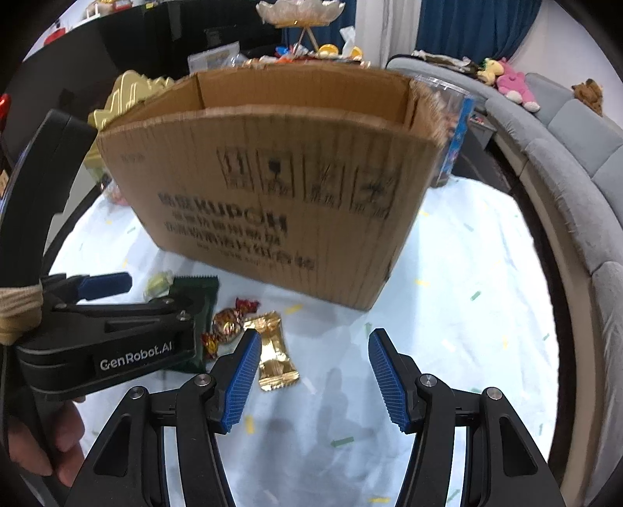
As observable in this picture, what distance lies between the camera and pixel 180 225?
0.16 meters

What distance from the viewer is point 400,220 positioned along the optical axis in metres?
0.10

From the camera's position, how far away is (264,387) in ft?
0.51

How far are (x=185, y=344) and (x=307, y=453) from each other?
0.12m

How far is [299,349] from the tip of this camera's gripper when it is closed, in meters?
0.05

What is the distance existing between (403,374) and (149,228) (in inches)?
9.29

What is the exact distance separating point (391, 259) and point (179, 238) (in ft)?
0.56

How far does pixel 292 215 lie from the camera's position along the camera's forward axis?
0.12 meters

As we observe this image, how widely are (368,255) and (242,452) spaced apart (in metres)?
0.16

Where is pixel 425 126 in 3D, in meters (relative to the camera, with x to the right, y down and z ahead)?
(0.056, -0.073, 0.098)

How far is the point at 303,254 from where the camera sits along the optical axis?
0.475 feet

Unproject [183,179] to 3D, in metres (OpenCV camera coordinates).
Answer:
(-0.077, -0.052, 0.118)

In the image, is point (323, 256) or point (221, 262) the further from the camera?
point (221, 262)

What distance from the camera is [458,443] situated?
12.5 cm

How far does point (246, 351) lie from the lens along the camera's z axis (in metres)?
0.09

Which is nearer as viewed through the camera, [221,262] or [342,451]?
[342,451]

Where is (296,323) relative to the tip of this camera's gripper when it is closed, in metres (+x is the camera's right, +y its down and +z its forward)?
(-0.016, 0.007, 0.056)

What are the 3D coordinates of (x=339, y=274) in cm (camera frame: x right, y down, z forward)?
(1.5, 0.4, 15.2)

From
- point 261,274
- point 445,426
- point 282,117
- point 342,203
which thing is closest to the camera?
point 445,426

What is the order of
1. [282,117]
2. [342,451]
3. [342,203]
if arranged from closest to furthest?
[282,117] < [342,203] < [342,451]

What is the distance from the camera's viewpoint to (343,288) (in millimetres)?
165

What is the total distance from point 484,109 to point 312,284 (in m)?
1.85

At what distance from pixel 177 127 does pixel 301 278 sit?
126 mm

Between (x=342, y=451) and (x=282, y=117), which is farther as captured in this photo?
(x=342, y=451)

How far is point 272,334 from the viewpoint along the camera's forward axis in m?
0.17

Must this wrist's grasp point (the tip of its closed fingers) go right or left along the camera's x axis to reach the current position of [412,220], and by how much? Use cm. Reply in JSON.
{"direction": "right", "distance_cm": 4.3}

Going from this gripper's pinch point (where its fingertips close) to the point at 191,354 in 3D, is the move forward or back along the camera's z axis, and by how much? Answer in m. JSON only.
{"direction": "back", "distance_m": 0.036}
